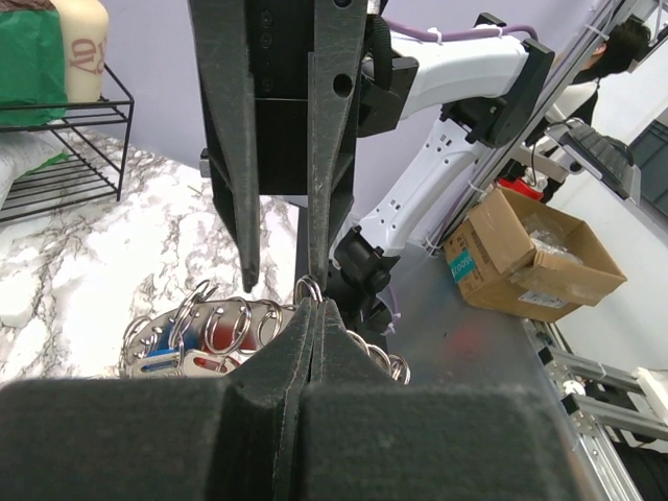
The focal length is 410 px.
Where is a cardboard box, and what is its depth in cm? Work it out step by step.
Location: (506, 273)
Edge pixels: (454, 231), (605, 296)
Size in pixels = √((605 - 454)² + (296 - 231)²) = 164 px
Real size ≈ 33.7 cm
Distance from the camera = focal length × real size / size in pixels = 410 × 33.7 / 164 = 84.3 cm
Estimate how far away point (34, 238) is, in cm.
51.9
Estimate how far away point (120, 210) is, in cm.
62.1
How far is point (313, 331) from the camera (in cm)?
10.8
